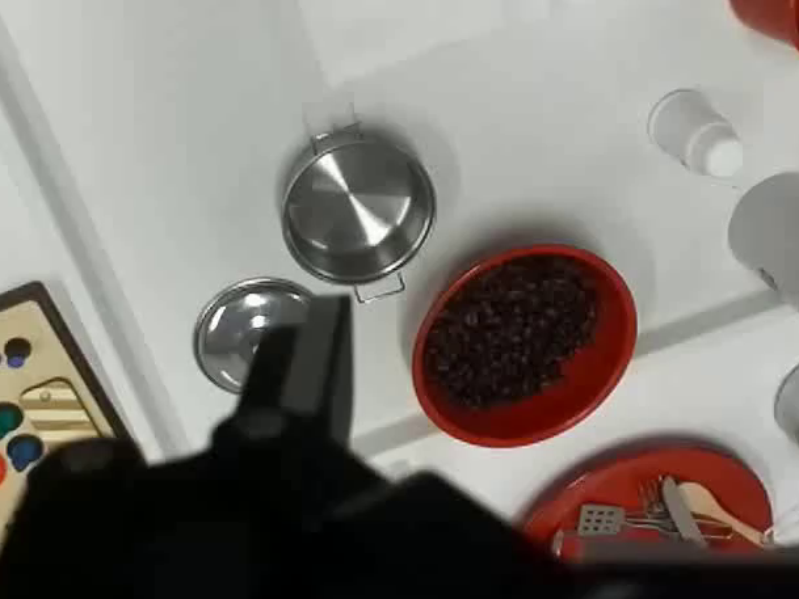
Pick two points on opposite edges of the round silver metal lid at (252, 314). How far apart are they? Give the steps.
Actual span ~ 8.3 cm
Edge pixels: (202, 370), (283, 281)
Span in the image = sqrt((283 - 202)**2 + (370 - 281)**2) = 120 px
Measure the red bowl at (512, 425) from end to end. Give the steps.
Actual span ~ 16.3 cm
Edge pixels: (441, 428), (607, 262)
Span in the image = sqrt((607 - 441)**2 + (428 - 262)**2) = 235 px
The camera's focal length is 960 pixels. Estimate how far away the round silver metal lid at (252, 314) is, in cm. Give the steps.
Distance from the camera = focal length * actual span / span in the image = 960 * 8.3 / 120 = 66.4 cm
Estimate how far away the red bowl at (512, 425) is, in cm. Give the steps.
Distance from the camera = focal length * actual span / span in the image = 960 * 16.3 / 235 = 66.6 cm
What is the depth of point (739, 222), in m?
0.715
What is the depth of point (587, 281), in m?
0.668
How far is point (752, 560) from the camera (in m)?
0.097
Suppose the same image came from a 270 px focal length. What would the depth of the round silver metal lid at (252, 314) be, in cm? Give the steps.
Distance from the camera = focal length * actual span / span in the image = 270 * 8.3 / 120 = 18.7 cm
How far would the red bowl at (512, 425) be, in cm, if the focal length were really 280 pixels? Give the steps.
Distance from the camera = focal length * actual span / span in the image = 280 * 16.3 / 235 = 19.4 cm
